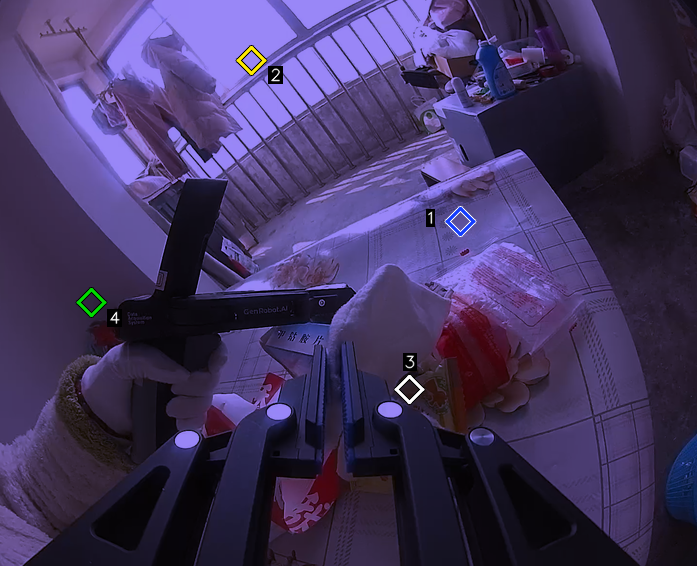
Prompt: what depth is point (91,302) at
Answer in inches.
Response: The depth is 45.6 in.

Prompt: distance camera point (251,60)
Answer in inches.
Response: The camera is 69.5 in from point (251,60).

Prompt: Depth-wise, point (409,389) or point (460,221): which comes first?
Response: Point (409,389), it seems.

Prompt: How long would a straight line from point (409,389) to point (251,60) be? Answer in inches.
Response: 99.9 in or so.

